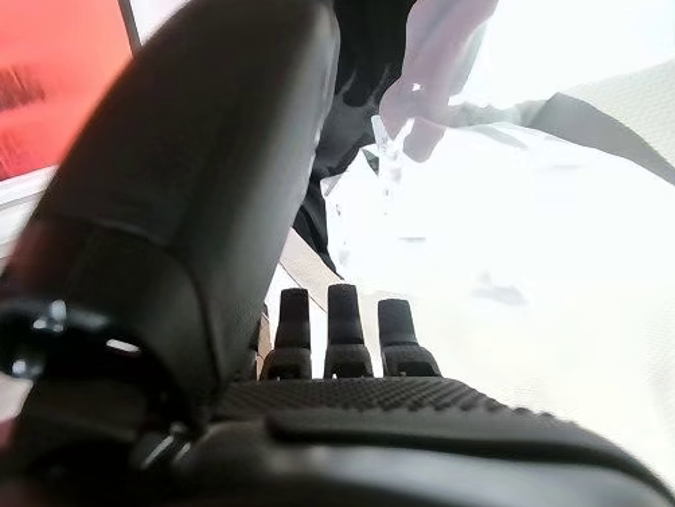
The front-to-back separation from the spot at (581, 116) back to the spot at (578, 400) is 6.5 cm.
As the crow flies, the spot at (358, 136) to the spot at (383, 149) is 4.4 cm.
The estimated depth of the spot at (358, 136) from the camera is 37.7 cm.
The depth of the spot at (383, 149) is 34.3 cm.
The photo places the spot at (496, 382) at a depth of 42.0 cm.
